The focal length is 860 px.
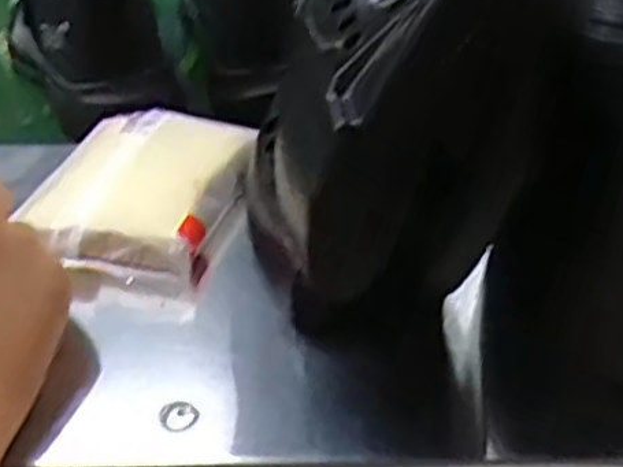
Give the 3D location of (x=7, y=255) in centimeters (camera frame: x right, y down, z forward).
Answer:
(-11.6, 0.8, 33.7)

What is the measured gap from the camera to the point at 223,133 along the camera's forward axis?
1.479ft

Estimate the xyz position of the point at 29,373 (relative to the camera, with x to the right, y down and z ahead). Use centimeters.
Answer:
(-10.4, 5.1, 32.8)

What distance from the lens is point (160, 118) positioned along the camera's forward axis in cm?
45.9

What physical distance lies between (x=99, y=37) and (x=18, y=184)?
0.12m

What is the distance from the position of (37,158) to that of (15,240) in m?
0.15

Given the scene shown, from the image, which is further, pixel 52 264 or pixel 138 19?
pixel 138 19

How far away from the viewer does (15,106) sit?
0.61 meters

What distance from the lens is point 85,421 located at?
0.43 meters

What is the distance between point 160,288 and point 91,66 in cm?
21.3

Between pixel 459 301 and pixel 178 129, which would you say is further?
pixel 178 129

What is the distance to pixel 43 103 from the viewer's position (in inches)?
23.91

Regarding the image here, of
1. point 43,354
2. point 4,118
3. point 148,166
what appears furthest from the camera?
point 4,118

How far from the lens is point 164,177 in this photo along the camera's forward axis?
1.406 feet

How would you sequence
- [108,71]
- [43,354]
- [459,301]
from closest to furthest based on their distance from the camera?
[43,354] < [459,301] < [108,71]

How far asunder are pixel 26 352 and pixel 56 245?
0.271 ft

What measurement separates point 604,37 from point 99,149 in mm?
269

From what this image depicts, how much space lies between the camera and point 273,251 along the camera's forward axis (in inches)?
15.12

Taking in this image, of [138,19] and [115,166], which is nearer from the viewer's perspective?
[115,166]

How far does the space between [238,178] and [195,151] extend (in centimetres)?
2.7

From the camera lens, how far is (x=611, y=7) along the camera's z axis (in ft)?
0.95

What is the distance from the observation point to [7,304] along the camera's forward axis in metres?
0.33

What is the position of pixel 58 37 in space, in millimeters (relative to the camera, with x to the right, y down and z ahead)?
(-160, -124, 547)
